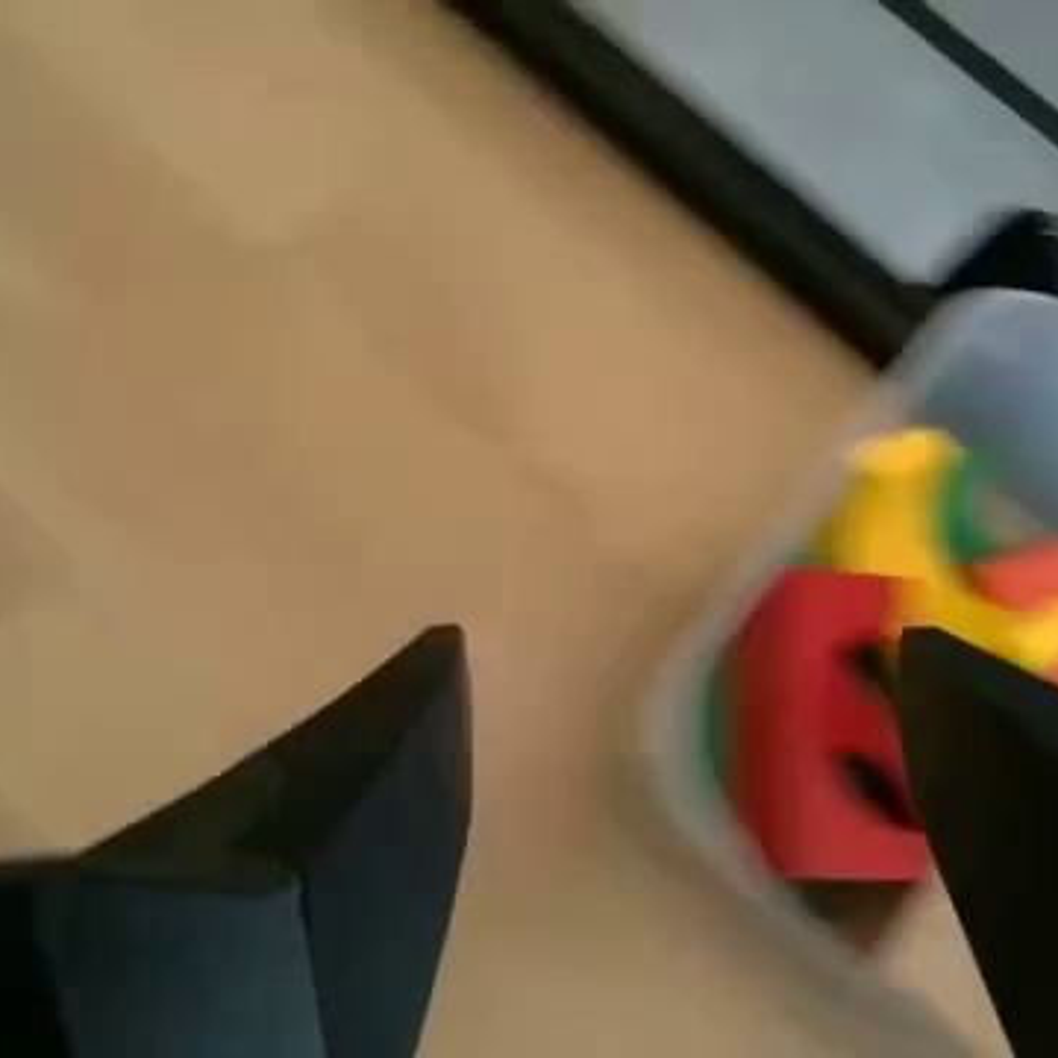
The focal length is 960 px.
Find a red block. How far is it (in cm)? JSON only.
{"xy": [815, 724], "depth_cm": 18.6}
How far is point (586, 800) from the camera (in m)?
0.237
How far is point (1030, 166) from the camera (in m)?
1.532
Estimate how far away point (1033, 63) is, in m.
1.609
